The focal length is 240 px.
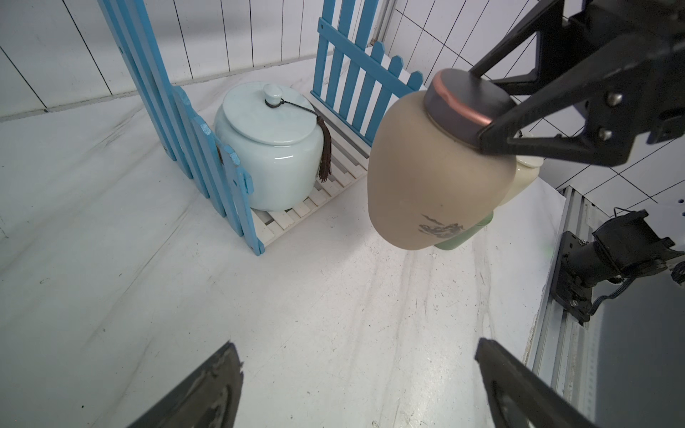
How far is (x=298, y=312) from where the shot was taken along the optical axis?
0.947 feet

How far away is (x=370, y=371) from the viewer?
0.919 feet

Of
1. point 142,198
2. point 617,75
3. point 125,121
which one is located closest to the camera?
point 617,75

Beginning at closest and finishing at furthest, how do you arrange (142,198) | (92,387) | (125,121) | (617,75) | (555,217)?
(617,75) < (92,387) < (142,198) < (125,121) < (555,217)

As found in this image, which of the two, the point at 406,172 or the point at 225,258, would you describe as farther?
the point at 225,258

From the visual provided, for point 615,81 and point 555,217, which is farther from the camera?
point 555,217

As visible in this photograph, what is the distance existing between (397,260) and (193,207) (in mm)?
294

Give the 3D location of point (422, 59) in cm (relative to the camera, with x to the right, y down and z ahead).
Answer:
(20.4, -43.3, 71.4)

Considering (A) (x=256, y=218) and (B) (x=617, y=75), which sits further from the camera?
(A) (x=256, y=218)

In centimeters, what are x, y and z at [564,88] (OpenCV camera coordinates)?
(11.1, -6.3, 12.6)

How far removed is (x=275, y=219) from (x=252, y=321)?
0.394 feet

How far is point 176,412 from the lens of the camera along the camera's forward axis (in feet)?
0.210

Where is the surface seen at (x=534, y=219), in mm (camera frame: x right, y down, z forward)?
(403, 9, 536)

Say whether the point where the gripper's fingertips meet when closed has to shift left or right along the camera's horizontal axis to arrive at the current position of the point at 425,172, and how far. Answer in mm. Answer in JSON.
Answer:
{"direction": "right", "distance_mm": 49}

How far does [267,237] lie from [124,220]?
16.2cm

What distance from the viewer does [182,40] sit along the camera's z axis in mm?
404

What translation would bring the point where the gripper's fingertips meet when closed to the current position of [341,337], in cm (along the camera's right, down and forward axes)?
(-1.5, 8.8, 19.4)

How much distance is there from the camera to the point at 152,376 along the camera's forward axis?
22.3cm

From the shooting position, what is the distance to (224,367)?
8.6 centimetres

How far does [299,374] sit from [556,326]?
41.8 centimetres

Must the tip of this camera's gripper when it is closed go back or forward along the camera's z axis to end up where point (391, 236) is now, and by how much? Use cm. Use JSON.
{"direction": "forward", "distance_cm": 13.2}

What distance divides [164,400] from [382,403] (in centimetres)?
26.5

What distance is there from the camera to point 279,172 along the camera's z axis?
0.261 m

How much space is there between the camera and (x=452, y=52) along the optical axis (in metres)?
0.664

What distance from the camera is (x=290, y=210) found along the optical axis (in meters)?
0.345

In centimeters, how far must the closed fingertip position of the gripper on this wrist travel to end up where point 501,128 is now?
14.1

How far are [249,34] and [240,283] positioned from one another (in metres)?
0.477
